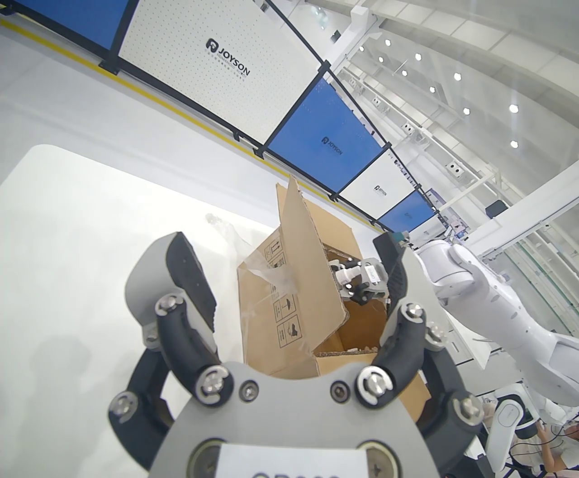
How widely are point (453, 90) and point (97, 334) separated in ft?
25.632

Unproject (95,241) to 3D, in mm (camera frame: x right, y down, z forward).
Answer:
(-317, 2, 328)

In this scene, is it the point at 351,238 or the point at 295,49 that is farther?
the point at 295,49

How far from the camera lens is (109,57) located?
5.134 feet

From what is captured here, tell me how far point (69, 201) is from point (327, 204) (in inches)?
122.29

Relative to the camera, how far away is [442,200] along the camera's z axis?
552.1cm

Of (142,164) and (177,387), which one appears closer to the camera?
(177,387)

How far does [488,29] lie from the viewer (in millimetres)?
3891

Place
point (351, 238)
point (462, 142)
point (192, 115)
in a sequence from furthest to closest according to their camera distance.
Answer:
point (462, 142) > point (192, 115) > point (351, 238)

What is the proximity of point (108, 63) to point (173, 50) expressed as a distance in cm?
52.7

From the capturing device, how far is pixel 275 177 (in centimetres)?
255.8

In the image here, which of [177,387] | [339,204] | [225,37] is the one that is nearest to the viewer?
[177,387]

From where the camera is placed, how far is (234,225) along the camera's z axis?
57.7 cm

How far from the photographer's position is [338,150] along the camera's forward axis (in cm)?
287.1

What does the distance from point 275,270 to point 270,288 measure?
0.054 m

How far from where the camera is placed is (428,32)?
4.623 meters

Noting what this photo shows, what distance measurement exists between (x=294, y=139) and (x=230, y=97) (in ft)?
2.755

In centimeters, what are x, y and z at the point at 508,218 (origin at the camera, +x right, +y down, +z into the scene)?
(500.4, -48.5, 477.3)

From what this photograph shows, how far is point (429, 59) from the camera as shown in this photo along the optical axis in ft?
16.901

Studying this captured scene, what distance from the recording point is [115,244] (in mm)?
346

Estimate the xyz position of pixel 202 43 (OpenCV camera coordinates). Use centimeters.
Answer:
(-76.9, -162.3, 169.0)

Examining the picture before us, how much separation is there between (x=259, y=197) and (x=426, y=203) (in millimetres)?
3800

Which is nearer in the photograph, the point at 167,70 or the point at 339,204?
the point at 167,70
